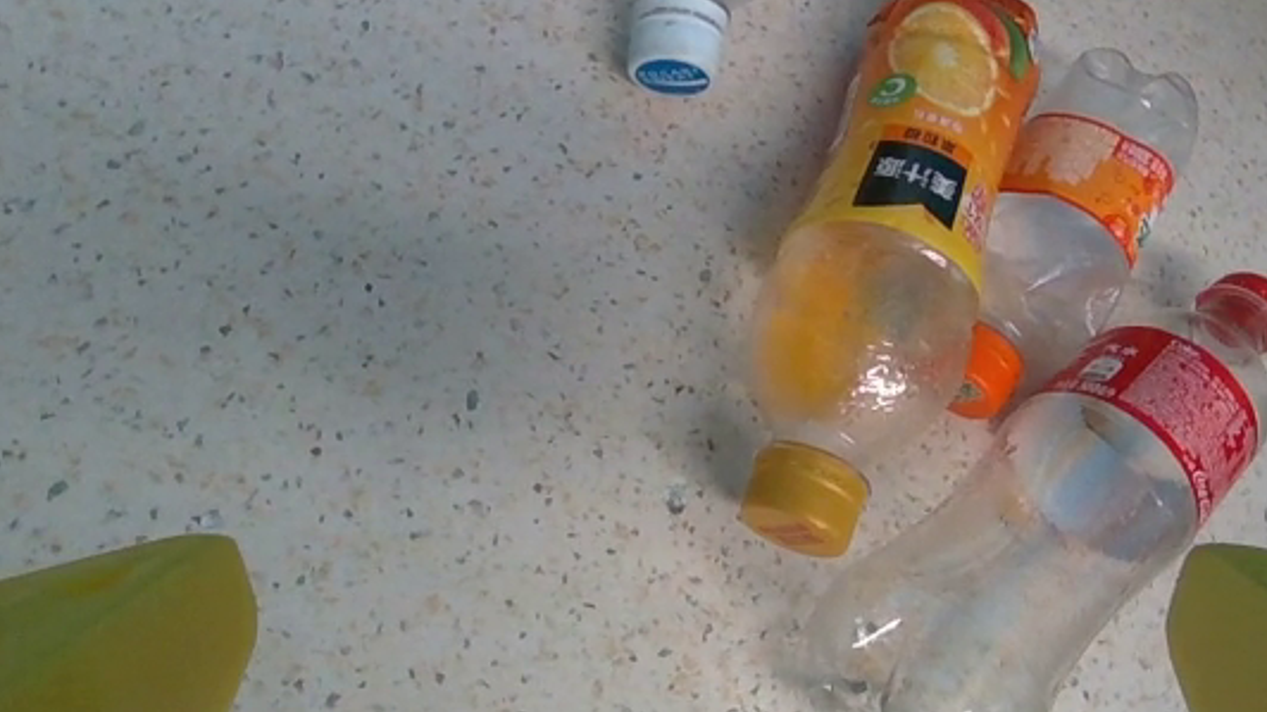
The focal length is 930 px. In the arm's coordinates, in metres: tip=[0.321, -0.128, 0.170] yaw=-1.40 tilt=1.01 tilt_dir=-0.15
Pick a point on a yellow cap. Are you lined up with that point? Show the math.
Yellow cap: at (808, 498)
Where the gripper would land, going straight down: (415, 652)
Gap right in the image ≈ 0.083 m
Gap up in the image ≈ 0.036 m
Image right, in the arm's axes = (cos(yaw), sin(yaw)) = (cos(-1.40), sin(-1.40)) = (0.170, -0.985)
Image up, in the arm's axes = (-sin(yaw), cos(yaw)) = (0.985, 0.170)
Move = gap right × image right + gap up × image up = 0.083 × (0.170, -0.985) + 0.036 × (0.985, 0.170) = (0.050, -0.076) m
Goal = tip + move = (0.321, -0.128) + (0.050, -0.076) = (0.371, -0.204) m
Length of the move = √(0.050² + (-0.076)²) = 0.091 m
Lined up (within 0.02 m)? 0.091 ≥ 0.02, so no
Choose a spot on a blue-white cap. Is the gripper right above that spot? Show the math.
Blue-white cap: at (677, 39)
Where the gripper would land, going straight down: (415, 652)
Gap right in the image ≈ 0.049 m
Gap up in the image ≈ 0.174 m
Image right, in the arm's axes = (cos(yaw), sin(yaw)) = (cos(-1.40), sin(-1.40)) = (0.170, -0.985)
Image up, in the arm's axes = (-sin(yaw), cos(yaw)) = (0.985, 0.170)
Move = gap right × image right + gap up × image up = 0.049 × (0.170, -0.985) + 0.174 × (0.985, 0.170) = (0.180, -0.019) m
Goal = tip + move = (0.321, -0.128) + (0.180, -0.019) = (0.501, -0.147) m
Length of the move = √(0.180² + (-0.019)²) = 0.181 m
Lined up (within 0.02 m)? 0.181 ≥ 0.02, so no
